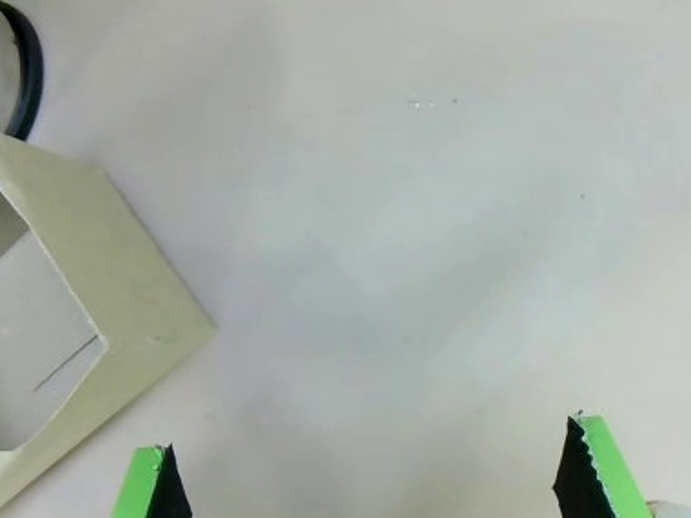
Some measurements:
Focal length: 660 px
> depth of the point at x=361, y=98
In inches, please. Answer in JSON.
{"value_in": 9.8}
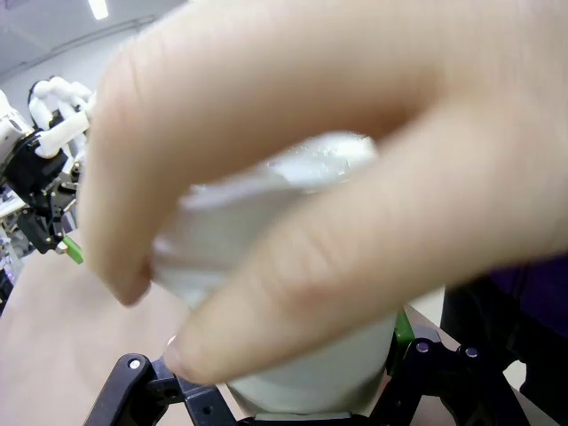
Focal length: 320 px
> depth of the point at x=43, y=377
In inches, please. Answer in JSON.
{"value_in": 11.7}
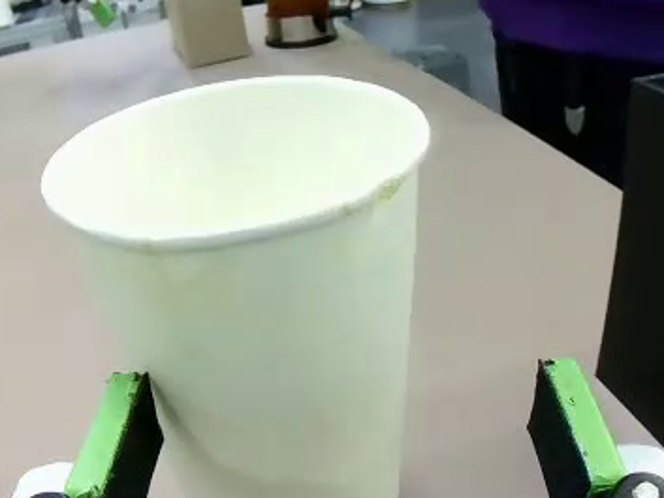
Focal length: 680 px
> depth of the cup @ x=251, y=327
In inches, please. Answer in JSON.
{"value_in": 4.9}
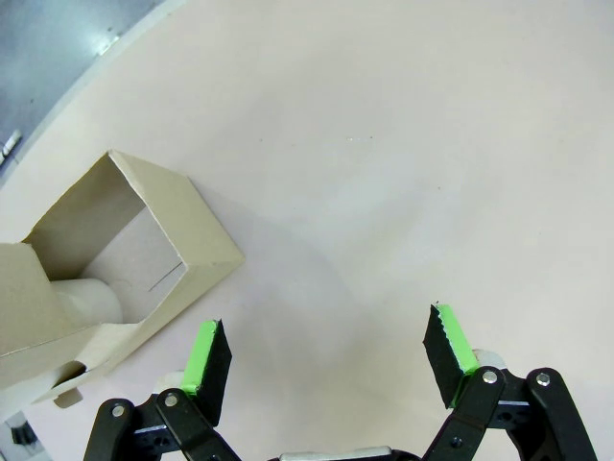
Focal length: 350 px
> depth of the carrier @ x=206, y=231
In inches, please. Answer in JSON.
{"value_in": 8.5}
